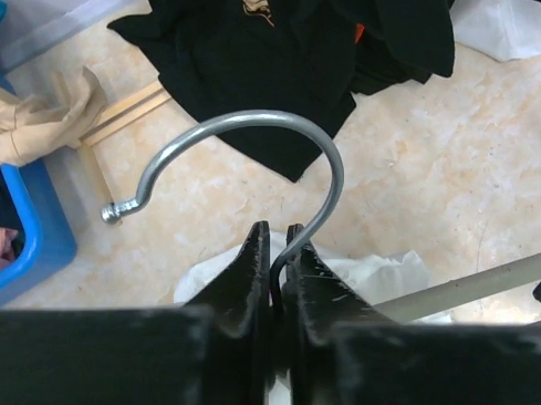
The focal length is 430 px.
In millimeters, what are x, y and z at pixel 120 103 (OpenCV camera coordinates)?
(-208, -137, 595)

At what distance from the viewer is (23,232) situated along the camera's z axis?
2.015ft

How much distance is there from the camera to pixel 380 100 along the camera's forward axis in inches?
22.29

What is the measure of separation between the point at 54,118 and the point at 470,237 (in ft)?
1.71

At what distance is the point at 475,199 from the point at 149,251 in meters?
0.42

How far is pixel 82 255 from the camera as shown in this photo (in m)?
0.60

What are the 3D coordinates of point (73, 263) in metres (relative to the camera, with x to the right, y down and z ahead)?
(-0.272, 0.084, 0.604)

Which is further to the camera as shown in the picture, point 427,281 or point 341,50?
point 427,281

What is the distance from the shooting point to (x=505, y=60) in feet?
1.78

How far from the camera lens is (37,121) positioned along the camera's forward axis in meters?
0.50

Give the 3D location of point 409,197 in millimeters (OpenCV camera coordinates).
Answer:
(173, -6, 532)

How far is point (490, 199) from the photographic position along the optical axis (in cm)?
51.2

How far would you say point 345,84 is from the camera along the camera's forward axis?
47.7 cm

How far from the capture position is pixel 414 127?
0.55 metres

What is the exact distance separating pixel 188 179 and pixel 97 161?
0.482ft

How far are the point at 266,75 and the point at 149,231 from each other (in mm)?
261

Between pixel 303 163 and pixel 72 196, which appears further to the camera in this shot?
pixel 72 196

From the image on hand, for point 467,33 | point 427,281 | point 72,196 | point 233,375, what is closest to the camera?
point 233,375

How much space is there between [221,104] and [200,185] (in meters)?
0.11

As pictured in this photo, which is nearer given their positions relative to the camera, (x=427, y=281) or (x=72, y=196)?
(x=427, y=281)

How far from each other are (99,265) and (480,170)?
0.51 m

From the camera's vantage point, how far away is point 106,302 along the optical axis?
1.912ft

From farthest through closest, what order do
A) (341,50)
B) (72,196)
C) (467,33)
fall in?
1. (72,196)
2. (467,33)
3. (341,50)
